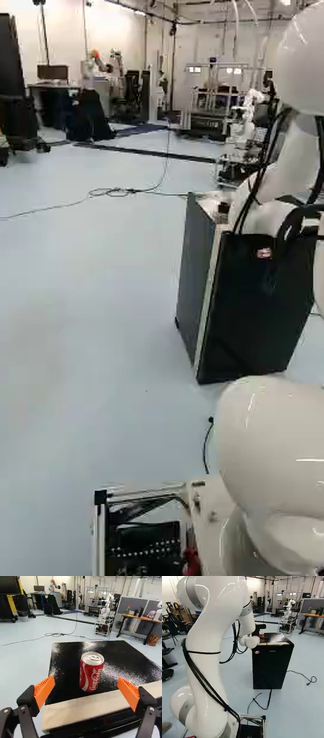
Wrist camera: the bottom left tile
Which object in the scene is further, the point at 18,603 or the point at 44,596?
the point at 44,596

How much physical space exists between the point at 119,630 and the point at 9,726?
335.3cm

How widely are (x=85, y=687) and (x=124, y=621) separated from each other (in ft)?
11.391

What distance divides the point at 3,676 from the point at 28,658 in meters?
0.465

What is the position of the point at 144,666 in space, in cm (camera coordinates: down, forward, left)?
(4.2, 33.7, -28.6)

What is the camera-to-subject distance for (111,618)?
2.807 m

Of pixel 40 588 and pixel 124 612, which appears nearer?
pixel 124 612

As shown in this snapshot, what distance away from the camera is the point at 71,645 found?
0.476m

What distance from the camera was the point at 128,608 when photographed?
2568 millimetres

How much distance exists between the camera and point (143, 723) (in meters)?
0.078

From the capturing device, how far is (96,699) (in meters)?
0.218

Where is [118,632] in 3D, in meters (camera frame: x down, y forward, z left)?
(-0.884, 2.910, -1.401)

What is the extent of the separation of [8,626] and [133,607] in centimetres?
436.0

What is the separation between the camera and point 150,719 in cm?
8.1

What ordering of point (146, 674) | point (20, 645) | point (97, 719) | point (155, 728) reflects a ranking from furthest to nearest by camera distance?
point (20, 645) → point (155, 728) → point (146, 674) → point (97, 719)

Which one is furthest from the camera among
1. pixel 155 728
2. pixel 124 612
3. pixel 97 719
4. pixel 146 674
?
pixel 124 612

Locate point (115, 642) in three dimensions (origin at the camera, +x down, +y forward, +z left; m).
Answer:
(-0.098, 0.522, -0.232)

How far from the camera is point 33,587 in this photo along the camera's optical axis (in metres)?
5.544

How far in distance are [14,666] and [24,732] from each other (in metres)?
1.694

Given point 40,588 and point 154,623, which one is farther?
point 40,588

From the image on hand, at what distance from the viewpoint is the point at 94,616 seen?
553.5 cm

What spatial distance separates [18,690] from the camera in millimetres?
1046

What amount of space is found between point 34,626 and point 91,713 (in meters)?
3.626
